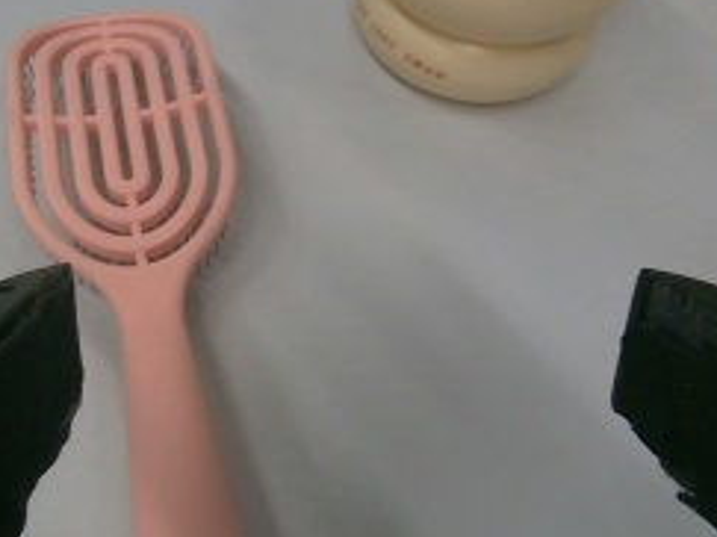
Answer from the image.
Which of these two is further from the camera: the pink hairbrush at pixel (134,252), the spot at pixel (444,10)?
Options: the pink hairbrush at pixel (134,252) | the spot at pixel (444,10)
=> the spot at pixel (444,10)
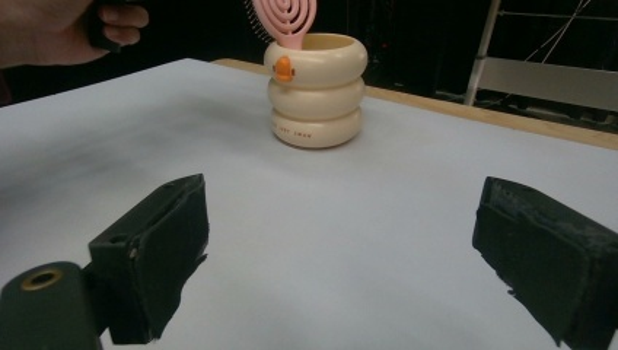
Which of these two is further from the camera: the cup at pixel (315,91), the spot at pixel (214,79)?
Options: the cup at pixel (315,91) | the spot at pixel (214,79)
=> the spot at pixel (214,79)
